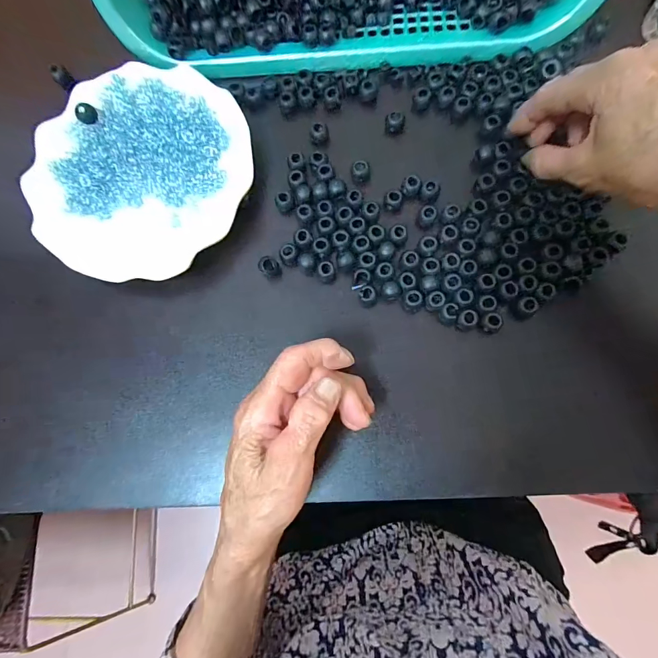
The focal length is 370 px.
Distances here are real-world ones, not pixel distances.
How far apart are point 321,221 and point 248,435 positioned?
0.169m

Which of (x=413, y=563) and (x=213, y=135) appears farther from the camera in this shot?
(x=413, y=563)

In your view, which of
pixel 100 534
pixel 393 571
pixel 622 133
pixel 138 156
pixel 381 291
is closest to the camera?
pixel 622 133

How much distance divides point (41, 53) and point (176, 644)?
2.285ft

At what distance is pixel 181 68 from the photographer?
31.4 cm

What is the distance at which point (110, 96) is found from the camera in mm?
315

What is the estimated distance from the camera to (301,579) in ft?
1.213

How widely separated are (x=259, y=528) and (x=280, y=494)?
0.084 feet

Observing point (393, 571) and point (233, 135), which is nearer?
point (233, 135)

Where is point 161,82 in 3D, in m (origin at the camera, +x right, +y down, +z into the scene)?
(-0.142, -0.209, 0.315)

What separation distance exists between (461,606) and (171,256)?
1.194 ft

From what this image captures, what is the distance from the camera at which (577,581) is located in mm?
594

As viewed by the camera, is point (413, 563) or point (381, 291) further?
point (413, 563)

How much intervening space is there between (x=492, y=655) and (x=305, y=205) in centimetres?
34.0

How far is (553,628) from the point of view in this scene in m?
0.237

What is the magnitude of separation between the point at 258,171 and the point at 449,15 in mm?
207

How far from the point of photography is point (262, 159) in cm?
31.9

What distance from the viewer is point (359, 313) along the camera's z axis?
294 millimetres

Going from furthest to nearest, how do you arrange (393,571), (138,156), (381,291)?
(393,571) > (138,156) > (381,291)

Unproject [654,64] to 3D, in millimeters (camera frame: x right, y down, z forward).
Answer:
(171, -139, 196)

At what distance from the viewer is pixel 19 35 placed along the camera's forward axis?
475 mm

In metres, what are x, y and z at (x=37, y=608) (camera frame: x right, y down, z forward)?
(-0.678, 0.652, 0.867)

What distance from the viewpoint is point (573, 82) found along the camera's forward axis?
8.80 inches
